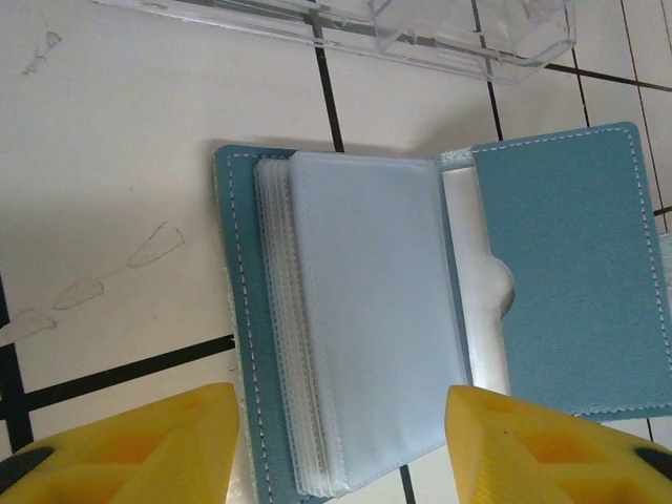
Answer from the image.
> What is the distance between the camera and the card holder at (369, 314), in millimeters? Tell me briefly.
123mm, roughly.
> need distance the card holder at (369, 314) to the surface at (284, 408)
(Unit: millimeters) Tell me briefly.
Best guess: 36mm.
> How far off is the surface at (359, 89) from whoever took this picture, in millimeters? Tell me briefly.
About 153mm.
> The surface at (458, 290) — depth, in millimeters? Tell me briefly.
Looks like 149mm.
